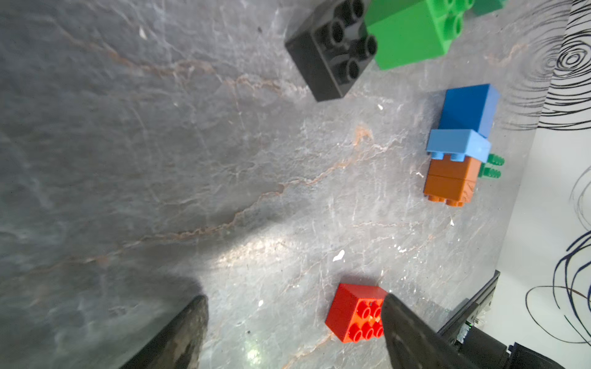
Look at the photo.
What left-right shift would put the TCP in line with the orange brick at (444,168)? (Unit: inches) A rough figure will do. 6 in to the right.
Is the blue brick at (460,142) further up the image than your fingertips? Yes.
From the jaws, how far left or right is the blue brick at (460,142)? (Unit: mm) 142 mm to the right.
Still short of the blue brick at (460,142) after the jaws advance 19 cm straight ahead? No.
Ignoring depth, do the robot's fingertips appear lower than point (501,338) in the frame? No.
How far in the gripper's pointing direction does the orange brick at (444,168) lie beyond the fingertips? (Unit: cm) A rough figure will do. Around 12 cm.
